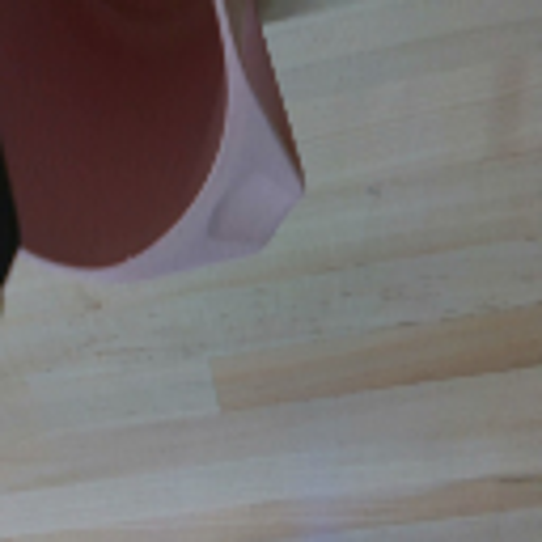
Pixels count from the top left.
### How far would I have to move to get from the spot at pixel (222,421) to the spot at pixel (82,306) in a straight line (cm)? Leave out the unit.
10.1

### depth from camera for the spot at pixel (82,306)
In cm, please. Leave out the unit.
28.7

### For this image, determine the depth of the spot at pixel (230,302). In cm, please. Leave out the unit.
28.4

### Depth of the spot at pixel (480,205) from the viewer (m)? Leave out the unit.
0.251

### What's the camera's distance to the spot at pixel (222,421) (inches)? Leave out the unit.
13.0

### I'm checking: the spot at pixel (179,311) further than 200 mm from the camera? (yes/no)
yes

